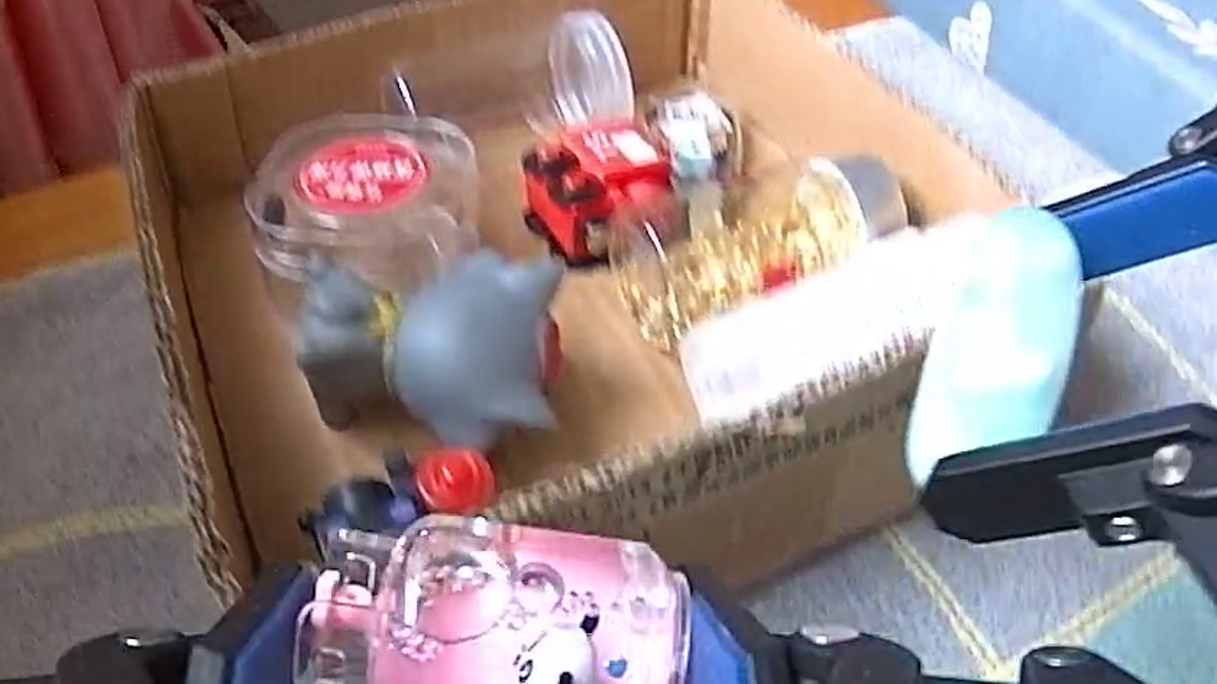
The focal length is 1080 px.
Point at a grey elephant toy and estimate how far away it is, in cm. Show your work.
Position in the image: (469, 347)
Endpoints: (295, 338), (558, 355)
Span in the image = sqrt((558 - 295)^2 + (355 - 338)^2) = 264 px
True span ≈ 7.3 cm
Depth = focal length * true span / span in the image = 1080 * 7.3 / 264 = 29.9 cm
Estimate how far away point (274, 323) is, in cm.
36.4
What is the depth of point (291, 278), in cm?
35.0
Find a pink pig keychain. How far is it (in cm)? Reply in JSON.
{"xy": [501, 641], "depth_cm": 13.0}
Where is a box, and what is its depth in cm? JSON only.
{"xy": [750, 498], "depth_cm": 25.8}
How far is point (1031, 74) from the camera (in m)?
0.858
